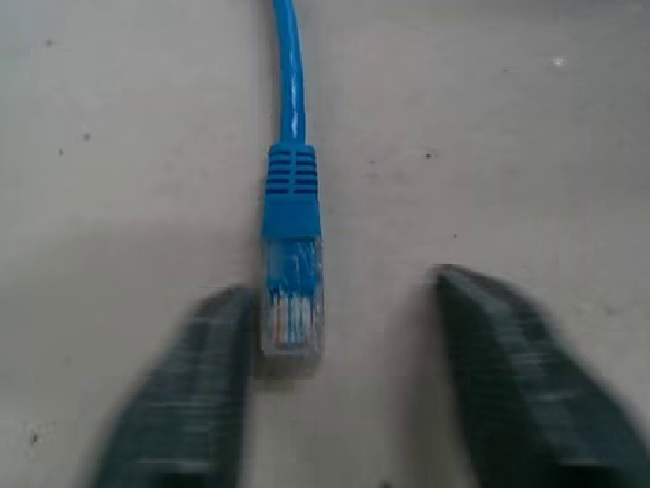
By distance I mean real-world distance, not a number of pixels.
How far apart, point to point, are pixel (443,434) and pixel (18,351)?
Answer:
0.084 m.
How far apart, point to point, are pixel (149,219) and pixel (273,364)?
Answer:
0.041 m.
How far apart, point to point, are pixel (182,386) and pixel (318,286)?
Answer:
0.037 m.
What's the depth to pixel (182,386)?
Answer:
0.072 m.
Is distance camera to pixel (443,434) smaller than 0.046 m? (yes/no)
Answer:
No.
